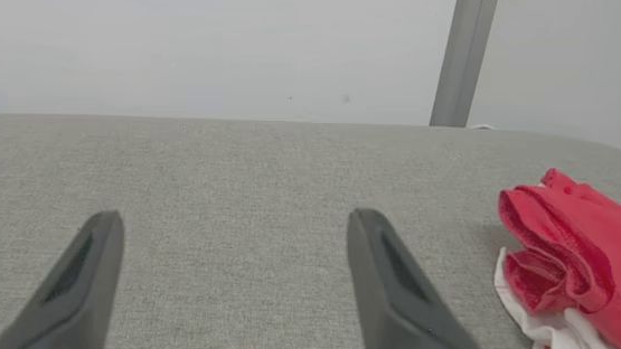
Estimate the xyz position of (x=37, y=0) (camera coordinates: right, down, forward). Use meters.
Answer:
(-0.299, -0.191, 0.553)

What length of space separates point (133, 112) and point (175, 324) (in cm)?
43.6

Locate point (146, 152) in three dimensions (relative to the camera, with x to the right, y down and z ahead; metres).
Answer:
(-0.118, -0.015, 0.381)

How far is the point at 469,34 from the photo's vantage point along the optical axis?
0.702 meters

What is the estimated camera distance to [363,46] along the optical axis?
24.96 inches

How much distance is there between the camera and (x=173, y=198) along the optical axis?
1.091 feet

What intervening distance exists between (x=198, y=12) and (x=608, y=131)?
587mm

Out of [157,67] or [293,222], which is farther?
[157,67]

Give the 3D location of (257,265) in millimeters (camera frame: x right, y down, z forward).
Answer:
(-29, 47, 291)

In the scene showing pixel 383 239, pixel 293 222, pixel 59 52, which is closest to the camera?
pixel 383 239

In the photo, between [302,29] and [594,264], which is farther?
[302,29]

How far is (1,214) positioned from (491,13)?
608 mm

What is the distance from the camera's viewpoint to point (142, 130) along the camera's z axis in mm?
412

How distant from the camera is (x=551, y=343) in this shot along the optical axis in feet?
0.857

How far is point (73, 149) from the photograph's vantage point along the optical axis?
37.4 cm

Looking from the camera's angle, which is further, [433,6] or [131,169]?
[433,6]

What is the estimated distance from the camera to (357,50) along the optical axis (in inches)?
25.04

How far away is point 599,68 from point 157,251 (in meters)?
0.685

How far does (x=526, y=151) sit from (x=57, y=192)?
355 mm

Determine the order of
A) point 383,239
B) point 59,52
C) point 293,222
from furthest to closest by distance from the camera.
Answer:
point 59,52, point 293,222, point 383,239

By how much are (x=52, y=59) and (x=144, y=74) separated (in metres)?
0.108

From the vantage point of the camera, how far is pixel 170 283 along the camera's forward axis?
0.889ft

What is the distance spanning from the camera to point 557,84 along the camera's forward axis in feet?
2.543
